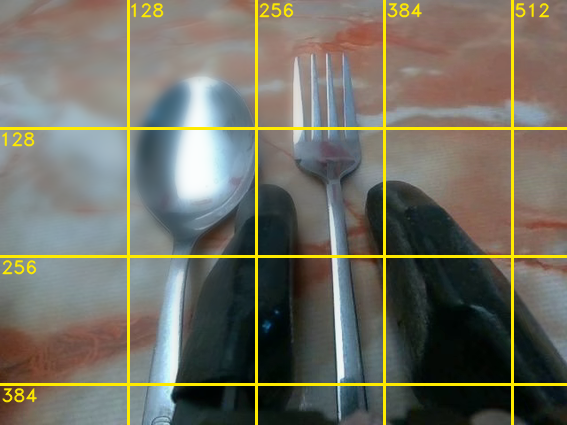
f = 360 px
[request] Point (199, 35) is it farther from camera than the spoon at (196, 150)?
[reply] Yes
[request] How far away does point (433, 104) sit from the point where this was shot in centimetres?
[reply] Approximately 14.3 centimeters
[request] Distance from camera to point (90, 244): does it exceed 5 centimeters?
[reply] Yes
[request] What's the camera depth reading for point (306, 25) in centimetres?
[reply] Approximately 19.4 centimeters
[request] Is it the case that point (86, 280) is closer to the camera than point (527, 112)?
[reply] Yes
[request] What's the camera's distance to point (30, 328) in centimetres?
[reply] Approximately 9.7 centimeters
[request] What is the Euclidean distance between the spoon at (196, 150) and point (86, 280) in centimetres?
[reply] Approximately 5.1 centimeters
